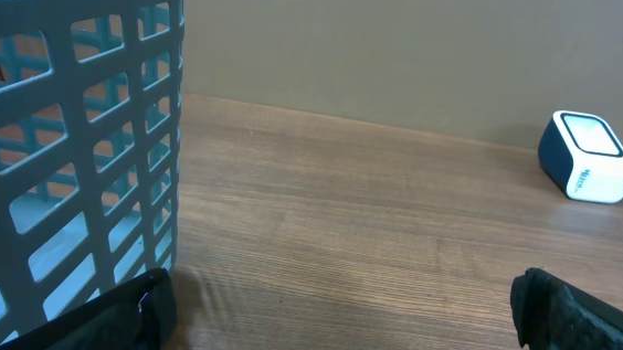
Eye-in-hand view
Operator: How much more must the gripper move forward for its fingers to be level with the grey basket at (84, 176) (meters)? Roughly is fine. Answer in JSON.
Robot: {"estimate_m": 0.05}
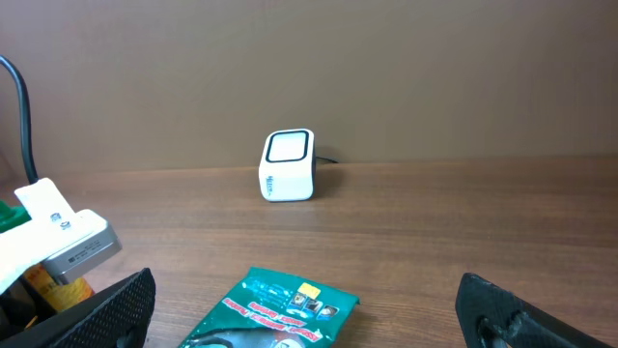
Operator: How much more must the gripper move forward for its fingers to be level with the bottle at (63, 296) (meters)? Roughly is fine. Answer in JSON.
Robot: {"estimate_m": 0.14}
